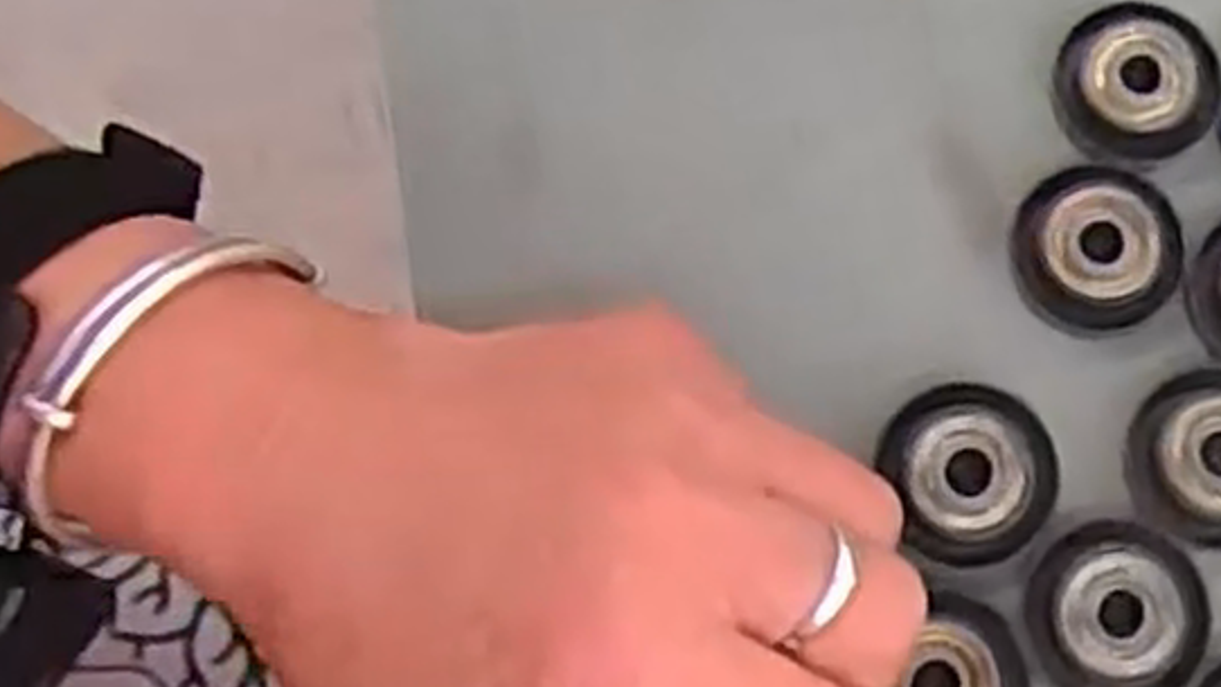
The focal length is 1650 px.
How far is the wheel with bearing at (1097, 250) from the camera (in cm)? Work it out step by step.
Endpoints: (1008, 250), (1183, 250)
True size ≈ 3.3 cm
Apparent size = 1183 − 1008 = 175 px
Depth = focal length × true size / apparent size = 1650 × 3.3 / 175 = 31.1 cm
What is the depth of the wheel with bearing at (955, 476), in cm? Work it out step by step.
Endpoints: (966, 383), (966, 568)
True size ≈ 3.3 cm
Apparent size = 568 − 383 = 185 px
Depth = focal length × true size / apparent size = 1650 × 3.3 / 185 = 29.4 cm
